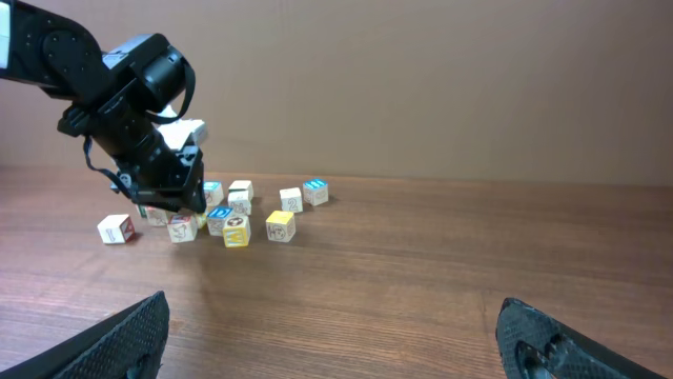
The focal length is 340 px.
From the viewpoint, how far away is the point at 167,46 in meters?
0.37

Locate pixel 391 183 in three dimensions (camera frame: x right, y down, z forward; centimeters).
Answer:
(10.4, -0.9, 60.7)

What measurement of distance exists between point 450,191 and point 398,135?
0.429 feet

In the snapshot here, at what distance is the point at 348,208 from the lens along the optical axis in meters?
0.53

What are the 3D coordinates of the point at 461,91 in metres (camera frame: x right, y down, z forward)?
(0.205, -0.156, 0.545)

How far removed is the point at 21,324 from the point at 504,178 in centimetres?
68.2

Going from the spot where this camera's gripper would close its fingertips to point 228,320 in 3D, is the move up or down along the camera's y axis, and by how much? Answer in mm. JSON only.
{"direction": "down", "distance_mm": 95}

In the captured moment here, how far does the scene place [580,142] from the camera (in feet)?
1.78

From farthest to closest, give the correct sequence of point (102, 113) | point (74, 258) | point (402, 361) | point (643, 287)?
point (74, 258)
point (643, 287)
point (102, 113)
point (402, 361)

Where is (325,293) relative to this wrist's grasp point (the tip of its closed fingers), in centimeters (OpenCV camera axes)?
(-0.8, 7.7, 26.9)

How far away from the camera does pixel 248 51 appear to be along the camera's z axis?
22.91 inches

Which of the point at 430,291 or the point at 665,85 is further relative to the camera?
the point at 665,85

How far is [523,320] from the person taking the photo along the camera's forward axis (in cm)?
8.2

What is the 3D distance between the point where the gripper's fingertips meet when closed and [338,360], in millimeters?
225

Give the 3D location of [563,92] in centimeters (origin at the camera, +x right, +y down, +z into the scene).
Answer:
(35.1, -14.7, 51.6)

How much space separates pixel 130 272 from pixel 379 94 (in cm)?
44.5

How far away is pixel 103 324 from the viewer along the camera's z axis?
0.241 ft

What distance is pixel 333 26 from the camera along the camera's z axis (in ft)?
1.77

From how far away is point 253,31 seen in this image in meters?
0.57

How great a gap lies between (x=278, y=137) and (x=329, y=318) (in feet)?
1.30

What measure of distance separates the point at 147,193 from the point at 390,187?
1.213 ft

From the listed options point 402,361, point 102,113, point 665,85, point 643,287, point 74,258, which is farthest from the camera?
point 665,85

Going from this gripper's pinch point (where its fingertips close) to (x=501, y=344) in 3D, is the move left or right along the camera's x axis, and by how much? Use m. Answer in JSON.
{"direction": "right", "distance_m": 0.047}

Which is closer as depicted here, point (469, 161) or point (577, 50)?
point (577, 50)

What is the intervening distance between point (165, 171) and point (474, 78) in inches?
18.31

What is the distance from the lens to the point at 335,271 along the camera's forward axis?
1.299 feet

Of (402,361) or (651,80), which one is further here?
(651,80)
